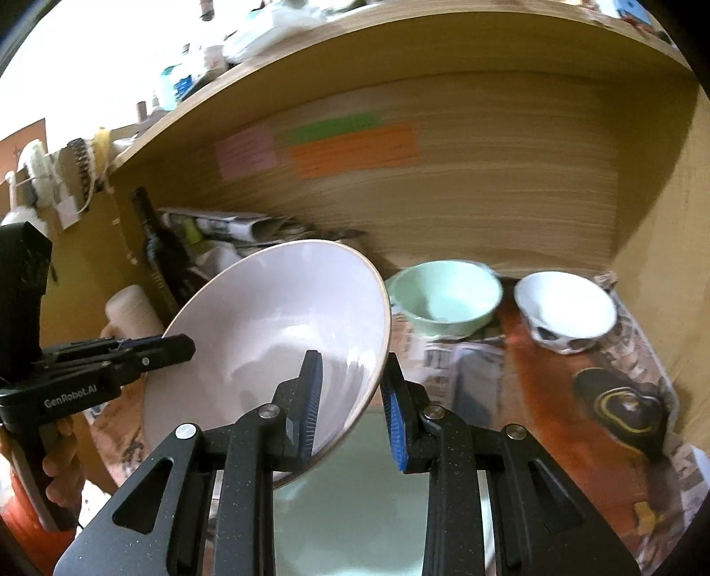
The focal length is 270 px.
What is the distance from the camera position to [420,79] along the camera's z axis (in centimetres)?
27.1

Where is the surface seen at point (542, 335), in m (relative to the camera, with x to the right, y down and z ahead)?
(0.219, 0.045, 0.247)

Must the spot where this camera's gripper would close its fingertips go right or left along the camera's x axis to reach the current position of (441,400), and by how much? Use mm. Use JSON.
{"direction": "right", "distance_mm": 95}

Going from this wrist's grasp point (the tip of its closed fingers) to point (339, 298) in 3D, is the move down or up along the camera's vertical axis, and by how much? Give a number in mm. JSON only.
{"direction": "up", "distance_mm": 35}

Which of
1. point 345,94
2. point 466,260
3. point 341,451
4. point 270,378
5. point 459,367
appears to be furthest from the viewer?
point 466,260

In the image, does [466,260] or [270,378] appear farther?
[466,260]

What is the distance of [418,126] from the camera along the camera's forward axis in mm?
312

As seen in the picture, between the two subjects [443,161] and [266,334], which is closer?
[266,334]

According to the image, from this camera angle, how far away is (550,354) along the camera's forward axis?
9.84 inches

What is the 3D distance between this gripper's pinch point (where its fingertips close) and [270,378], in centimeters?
6.0

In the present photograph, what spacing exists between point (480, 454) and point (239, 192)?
549mm

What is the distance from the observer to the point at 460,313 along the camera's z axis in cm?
34.9

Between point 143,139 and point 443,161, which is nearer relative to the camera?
point 143,139

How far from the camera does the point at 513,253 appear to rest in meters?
0.354

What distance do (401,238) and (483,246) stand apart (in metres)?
0.128

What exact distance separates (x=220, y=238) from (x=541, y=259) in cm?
49.8

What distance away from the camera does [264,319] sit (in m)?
0.180

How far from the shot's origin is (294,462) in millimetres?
66

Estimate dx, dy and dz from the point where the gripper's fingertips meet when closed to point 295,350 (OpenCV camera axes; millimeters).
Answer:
(-32, -3, 35)

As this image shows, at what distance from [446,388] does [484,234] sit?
235mm

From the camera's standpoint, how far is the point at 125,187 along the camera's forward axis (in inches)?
13.48

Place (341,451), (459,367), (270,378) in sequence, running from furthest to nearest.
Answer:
1. (459,367)
2. (341,451)
3. (270,378)

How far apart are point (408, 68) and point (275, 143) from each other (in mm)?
257

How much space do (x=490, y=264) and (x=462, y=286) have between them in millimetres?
66

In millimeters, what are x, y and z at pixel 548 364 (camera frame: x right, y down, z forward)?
(230, 79, 241)

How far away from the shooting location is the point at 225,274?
0.177 m

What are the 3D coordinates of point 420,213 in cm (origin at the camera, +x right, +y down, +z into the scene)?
(11.2, -12.1, 38.5)
